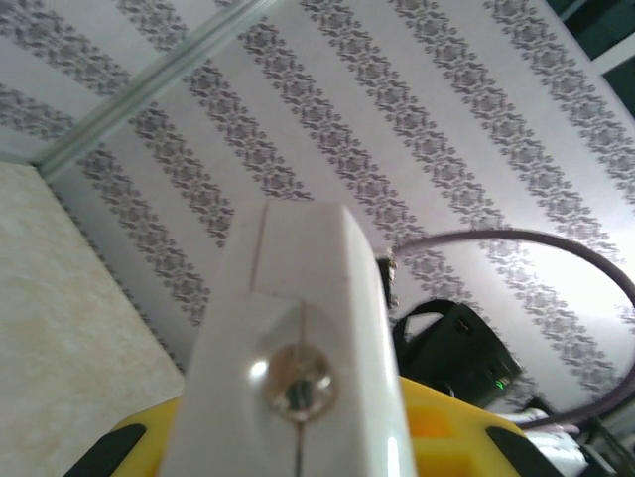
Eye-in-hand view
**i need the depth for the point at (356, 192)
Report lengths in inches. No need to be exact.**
29in

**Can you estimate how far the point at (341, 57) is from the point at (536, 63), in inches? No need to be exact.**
14in

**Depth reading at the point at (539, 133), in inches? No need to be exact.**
28in

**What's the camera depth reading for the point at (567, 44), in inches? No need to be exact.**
28in

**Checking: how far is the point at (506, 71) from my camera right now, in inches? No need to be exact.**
28in

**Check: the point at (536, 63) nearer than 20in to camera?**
no

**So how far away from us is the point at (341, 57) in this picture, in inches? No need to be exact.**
29in

